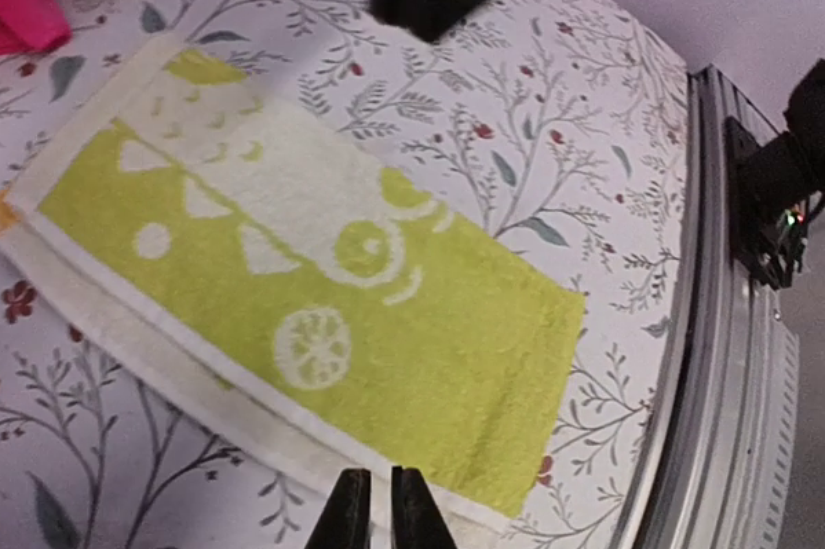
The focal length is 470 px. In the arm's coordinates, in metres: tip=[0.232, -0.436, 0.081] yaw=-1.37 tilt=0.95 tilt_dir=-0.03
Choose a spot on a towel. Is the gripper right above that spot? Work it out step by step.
Towel: at (309, 303)
Spot straight below the gripper: (320, 478)
Offset right in the picture ≈ -0.008 m
Offset up in the picture ≈ 0.065 m
Picture right, in the arm's axes = (cos(yaw), sin(yaw)) = (cos(-1.37), sin(-1.37)) = (0.199, -0.980)
Picture up, in the arm's axes = (-sin(yaw), cos(yaw)) = (0.980, 0.199)
Move = offset right · picture right + offset up · picture up = -0.008 · (0.199, -0.980) + 0.065 · (0.980, 0.199) = (0.062, 0.021) m
New position = tip + move = (0.232, -0.436) + (0.062, 0.021) = (0.294, -0.415) m
Distance to move = √(0.062² + 0.021²) = 0.065 m
Lined up (within 0.02 m)? 0.065 ≥ 0.02, so no
